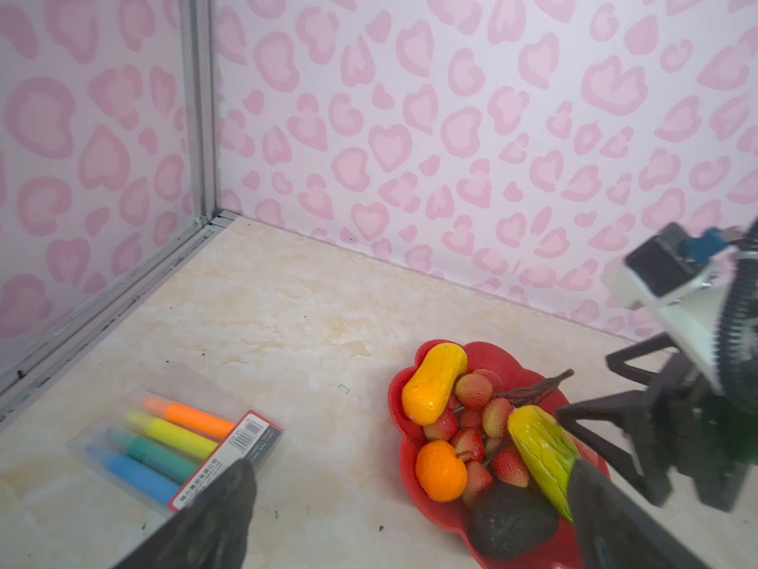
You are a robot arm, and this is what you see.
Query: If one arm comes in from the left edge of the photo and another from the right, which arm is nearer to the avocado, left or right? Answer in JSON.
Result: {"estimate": "right"}
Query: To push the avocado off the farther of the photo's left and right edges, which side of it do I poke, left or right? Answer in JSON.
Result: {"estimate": "right"}
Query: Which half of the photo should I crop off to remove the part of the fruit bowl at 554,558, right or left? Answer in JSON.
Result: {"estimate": "right"}
